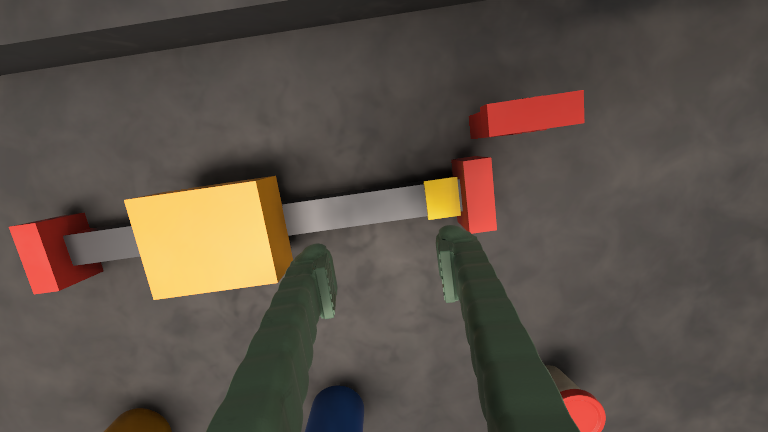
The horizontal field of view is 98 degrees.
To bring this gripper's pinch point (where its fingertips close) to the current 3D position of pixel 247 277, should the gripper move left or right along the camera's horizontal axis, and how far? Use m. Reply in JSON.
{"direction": "left", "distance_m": 0.112}

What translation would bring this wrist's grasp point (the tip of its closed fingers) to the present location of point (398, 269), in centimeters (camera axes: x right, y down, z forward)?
(1.4, 2.3, 12.6)

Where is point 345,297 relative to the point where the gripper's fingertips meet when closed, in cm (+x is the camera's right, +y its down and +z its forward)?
(-4.3, 5.4, 13.2)

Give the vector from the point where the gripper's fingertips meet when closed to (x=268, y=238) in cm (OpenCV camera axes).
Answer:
(-9.3, -1.6, 3.7)

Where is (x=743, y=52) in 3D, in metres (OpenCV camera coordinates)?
(0.338, -0.154, 0.316)

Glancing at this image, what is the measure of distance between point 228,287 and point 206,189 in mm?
81

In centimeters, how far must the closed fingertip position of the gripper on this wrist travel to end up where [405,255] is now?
12.5

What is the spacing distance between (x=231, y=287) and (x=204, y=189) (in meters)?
0.08

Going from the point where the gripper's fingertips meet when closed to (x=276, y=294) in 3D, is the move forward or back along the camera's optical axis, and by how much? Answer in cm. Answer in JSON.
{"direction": "back", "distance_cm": 6.2}

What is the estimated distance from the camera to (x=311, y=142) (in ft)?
1.08

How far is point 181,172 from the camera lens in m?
0.34

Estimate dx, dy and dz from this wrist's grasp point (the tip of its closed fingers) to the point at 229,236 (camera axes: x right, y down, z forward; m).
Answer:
(-0.124, -0.017, 0.035)

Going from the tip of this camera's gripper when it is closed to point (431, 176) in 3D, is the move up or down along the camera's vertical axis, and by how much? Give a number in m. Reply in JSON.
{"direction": "up", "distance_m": 0.073}

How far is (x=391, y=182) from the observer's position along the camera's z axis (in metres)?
0.34

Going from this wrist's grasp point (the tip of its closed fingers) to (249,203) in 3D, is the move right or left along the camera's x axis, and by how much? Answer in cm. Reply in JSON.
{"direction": "left", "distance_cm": 10.6}

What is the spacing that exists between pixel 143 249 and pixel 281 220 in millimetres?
108

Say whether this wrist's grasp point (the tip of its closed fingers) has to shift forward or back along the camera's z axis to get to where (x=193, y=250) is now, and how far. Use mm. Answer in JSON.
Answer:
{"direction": "forward", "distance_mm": 37}

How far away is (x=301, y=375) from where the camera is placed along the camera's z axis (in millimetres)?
127

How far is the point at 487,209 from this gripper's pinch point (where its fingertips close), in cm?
11.6

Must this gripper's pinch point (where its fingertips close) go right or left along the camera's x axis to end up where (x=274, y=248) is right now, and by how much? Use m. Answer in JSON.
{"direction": "left", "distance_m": 0.092}
